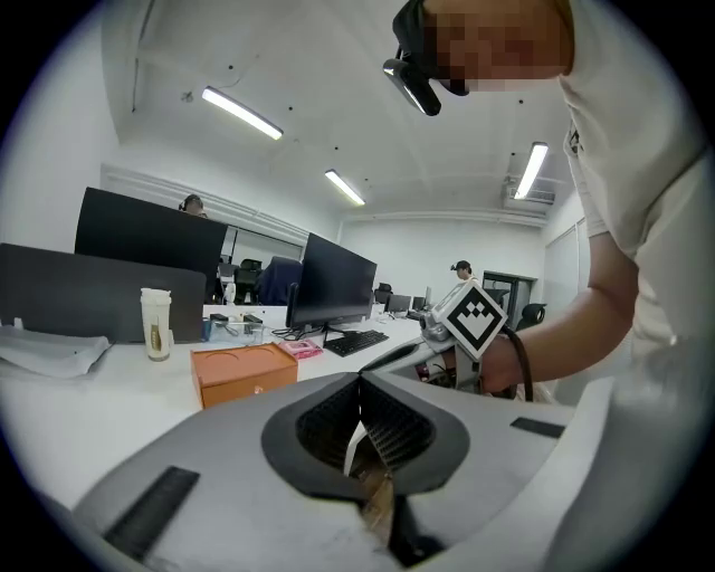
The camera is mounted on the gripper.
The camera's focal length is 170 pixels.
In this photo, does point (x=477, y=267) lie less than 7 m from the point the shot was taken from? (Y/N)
Y.
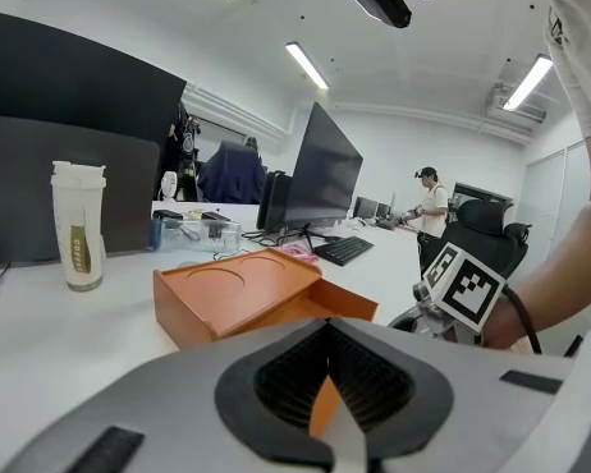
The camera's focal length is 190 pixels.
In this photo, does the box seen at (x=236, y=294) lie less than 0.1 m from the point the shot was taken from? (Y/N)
N.
